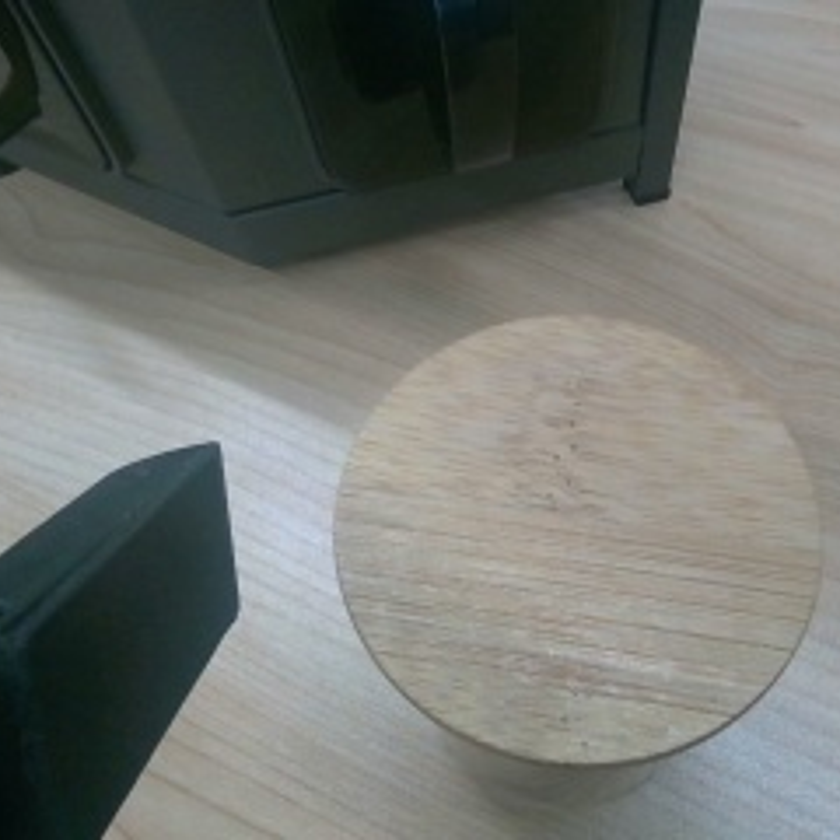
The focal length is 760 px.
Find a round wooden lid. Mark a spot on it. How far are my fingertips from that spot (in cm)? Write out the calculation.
Where the fingertips would meet: pixel (576, 478), depth ≈ 11.2 cm
Round wooden lid: pixel (579, 533), depth ≈ 9.8 cm
Ahead = object depth - fingertip depth = 9.8 - 11.2 = -1.4 cm
Right of the fingertips ≈ -0.1 cm
Down from the fingertips ≈ 0.6 cm
Distance = sqrt(ahead^2 + right^2 + down^2) = sqrt((-1.4)^2 + (-0.1)^2 + 0.6^2) = 1.5 cm
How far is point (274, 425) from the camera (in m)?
0.20
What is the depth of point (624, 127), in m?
0.22
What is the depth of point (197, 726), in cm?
16.4
